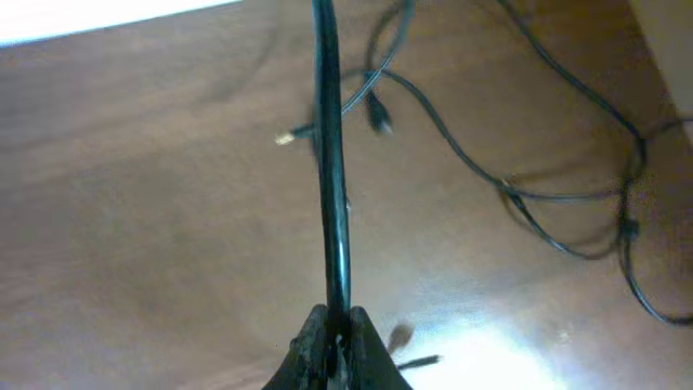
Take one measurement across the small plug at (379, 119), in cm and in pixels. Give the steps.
Physical size ≈ 5.3 cm
Endpoints: (367, 94), (387, 134)
Size in pixels = √((387 − 367)² + (134 − 94)²) = 45 px
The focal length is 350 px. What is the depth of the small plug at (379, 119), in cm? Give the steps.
Depth = focal length × physical size / size in pixels = 350 × 5.3 / 45 = 41.2 cm
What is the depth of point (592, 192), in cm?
43.6
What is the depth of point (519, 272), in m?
0.406
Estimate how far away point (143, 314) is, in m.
0.344
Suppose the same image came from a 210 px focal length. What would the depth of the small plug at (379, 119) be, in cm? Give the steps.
Depth = focal length × physical size / size in pixels = 210 × 5.3 / 45 = 24.7 cm
